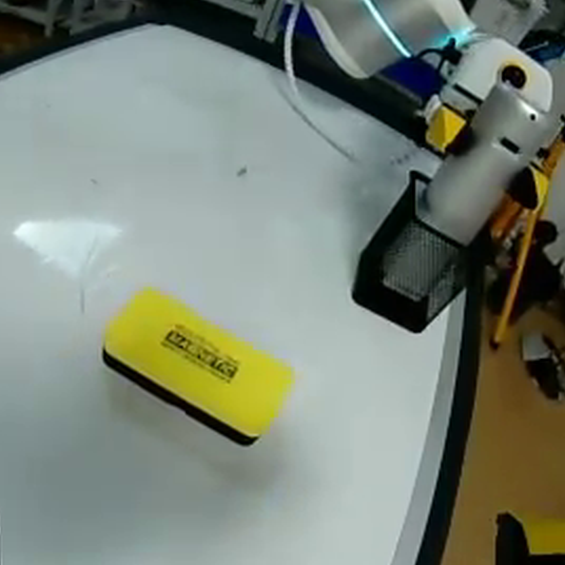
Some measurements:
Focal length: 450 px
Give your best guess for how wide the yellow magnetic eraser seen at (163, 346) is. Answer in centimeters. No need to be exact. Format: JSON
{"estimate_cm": 5}

